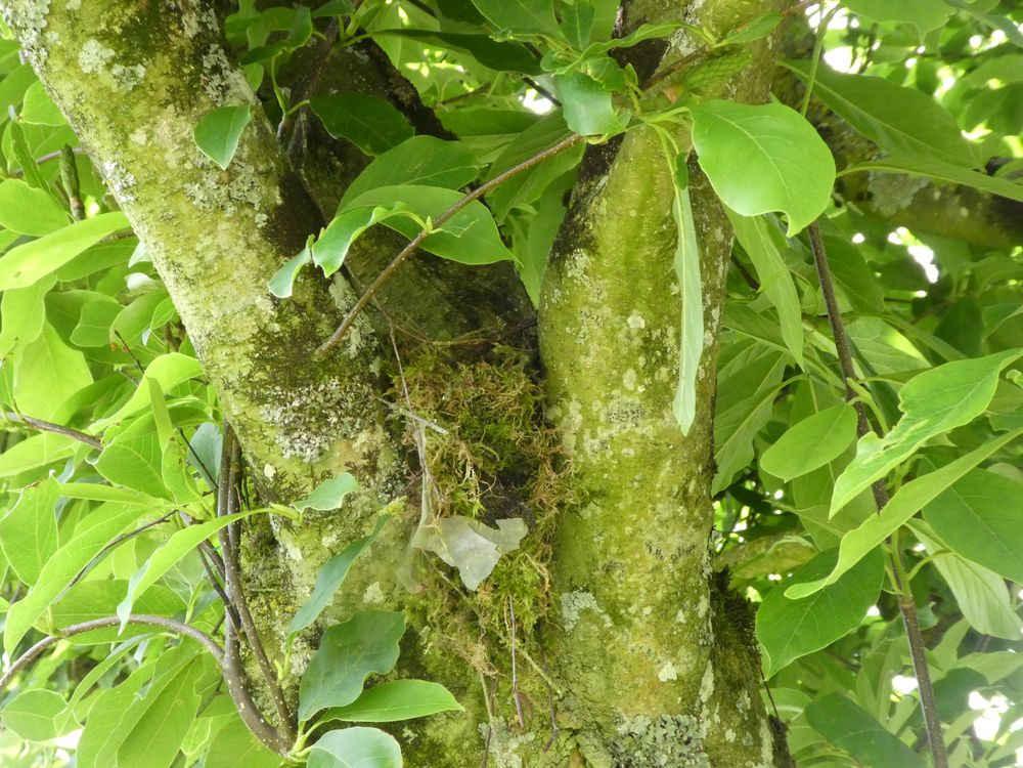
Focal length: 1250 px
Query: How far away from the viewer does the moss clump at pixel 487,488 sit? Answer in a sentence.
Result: Seen from the camera, the moss clump at pixel 487,488 lies at a depth of 703 mm.
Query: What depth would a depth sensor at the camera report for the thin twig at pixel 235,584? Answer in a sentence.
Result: From the look of it, the thin twig at pixel 235,584 is 699 mm from the camera.
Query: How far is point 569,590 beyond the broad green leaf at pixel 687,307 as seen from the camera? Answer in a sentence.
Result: With the broad green leaf at pixel 687,307 set to zero depth, point 569,590 sits at 125 mm.
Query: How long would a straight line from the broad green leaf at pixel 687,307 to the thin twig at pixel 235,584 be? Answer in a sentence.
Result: Measured in 3D, the distance from the broad green leaf at pixel 687,307 to the thin twig at pixel 235,584 is 298 mm.
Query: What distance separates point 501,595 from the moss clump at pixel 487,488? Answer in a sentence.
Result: The segment joining point 501,595 and the moss clump at pixel 487,488 has a length of 60 mm.
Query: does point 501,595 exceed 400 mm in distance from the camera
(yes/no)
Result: Yes
